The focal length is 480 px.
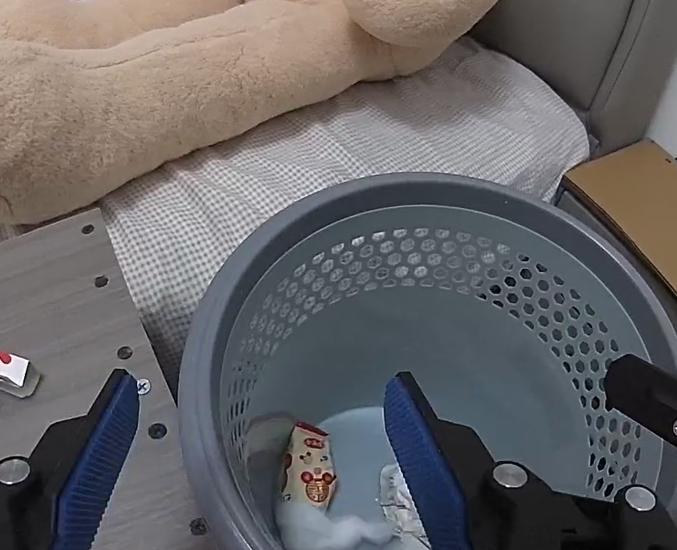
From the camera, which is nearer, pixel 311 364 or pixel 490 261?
pixel 490 261

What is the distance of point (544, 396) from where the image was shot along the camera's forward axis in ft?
1.06

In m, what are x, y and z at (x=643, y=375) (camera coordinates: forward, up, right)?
(0.130, -0.033, 0.100)

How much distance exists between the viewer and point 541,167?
610 millimetres

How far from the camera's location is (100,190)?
15.47 inches

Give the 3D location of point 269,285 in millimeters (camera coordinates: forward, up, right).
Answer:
(253, -6, -37)

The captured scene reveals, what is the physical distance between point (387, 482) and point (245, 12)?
1.724 feet

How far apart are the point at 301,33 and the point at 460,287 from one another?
343 millimetres

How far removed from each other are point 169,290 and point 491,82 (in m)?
0.59

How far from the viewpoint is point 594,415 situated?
0.27 metres

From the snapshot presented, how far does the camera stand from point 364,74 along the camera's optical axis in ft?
1.85

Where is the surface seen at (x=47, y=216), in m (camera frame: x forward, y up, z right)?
(0.366, 0.051, -0.257)

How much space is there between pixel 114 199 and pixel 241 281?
279mm

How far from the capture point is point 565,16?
25.79 inches

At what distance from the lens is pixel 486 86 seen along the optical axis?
2.248 feet

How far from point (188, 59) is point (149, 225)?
0.17 m

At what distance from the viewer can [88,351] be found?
213 millimetres

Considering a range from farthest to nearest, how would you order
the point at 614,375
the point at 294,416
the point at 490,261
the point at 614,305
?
the point at 294,416 → the point at 490,261 → the point at 614,305 → the point at 614,375

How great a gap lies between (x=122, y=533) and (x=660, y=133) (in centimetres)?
105.2

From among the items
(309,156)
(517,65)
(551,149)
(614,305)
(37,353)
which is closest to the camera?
(37,353)

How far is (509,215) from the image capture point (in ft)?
0.94

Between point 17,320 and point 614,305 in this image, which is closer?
point 17,320

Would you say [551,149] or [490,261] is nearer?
[490,261]
